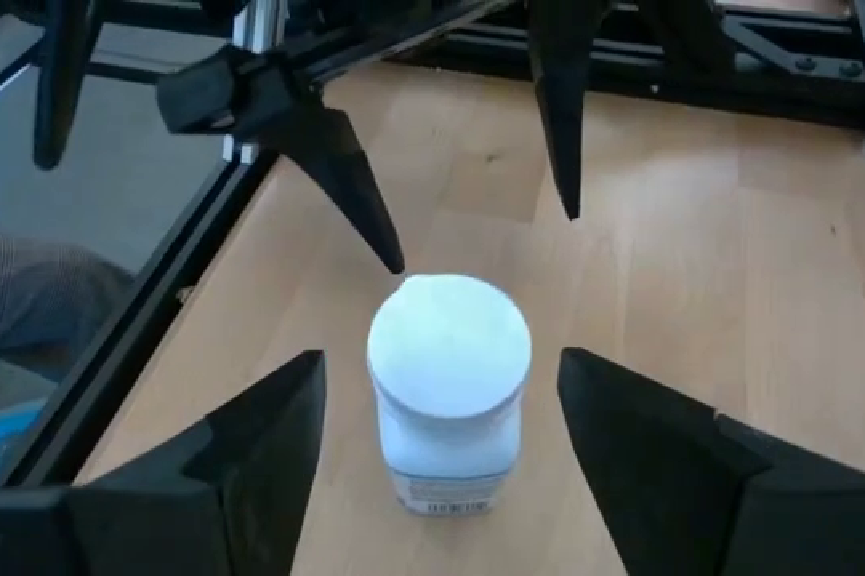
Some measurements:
How far are the fingers' ends from the white bottle located at (449, 333)? A rough figure will do. The Euclidean distance from the gripper fingertips to the white bottle located at (449, 333) is 1 cm.
